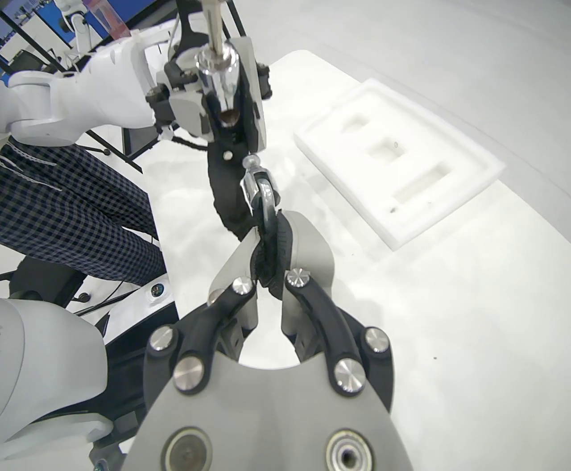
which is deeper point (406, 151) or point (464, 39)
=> point (464, 39)
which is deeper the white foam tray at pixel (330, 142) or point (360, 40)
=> point (360, 40)
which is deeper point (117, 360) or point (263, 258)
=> point (117, 360)
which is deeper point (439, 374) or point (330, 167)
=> point (330, 167)
